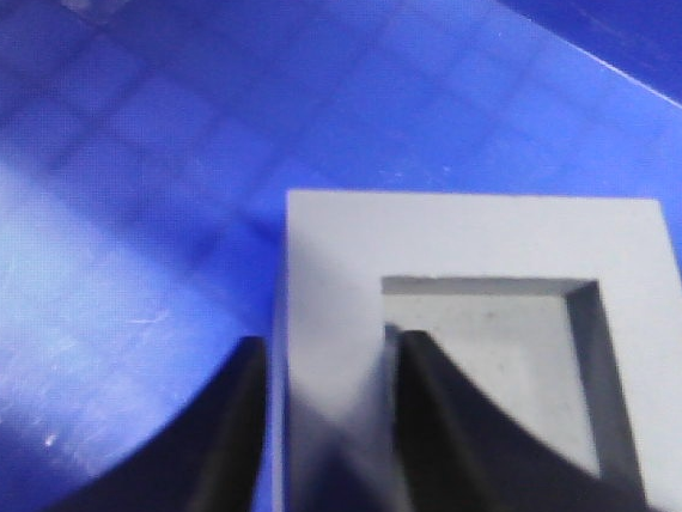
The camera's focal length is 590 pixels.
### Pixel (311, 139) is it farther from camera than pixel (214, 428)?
Yep.

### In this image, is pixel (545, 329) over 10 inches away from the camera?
Nope.

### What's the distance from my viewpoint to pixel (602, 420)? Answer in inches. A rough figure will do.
Around 5 inches.

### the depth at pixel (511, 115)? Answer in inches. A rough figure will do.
Around 10 inches.

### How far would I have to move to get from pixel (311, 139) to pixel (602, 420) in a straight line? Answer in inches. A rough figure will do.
Around 6 inches.

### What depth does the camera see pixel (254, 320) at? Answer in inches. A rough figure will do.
Around 8 inches.

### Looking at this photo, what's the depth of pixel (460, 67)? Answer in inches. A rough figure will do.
Around 10 inches.

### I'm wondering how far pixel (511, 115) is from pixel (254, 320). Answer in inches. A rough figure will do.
Around 5 inches.

